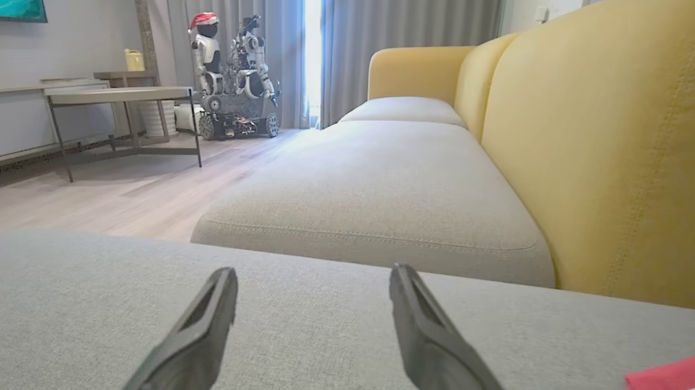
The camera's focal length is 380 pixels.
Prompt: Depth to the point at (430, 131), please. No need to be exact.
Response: It's about 1.27m away.

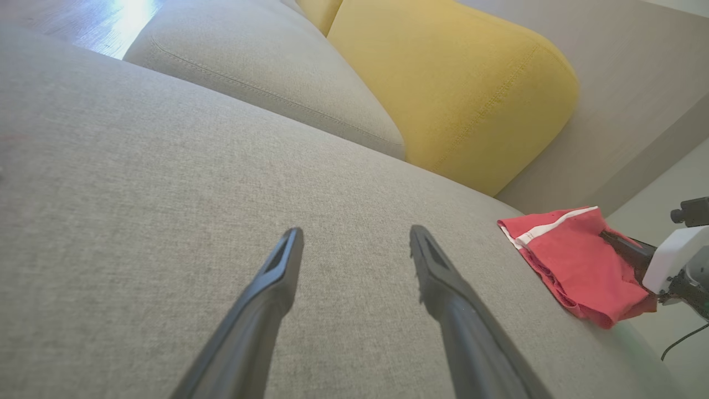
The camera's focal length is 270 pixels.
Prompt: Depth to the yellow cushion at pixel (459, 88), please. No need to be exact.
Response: It's about 0.62m away.

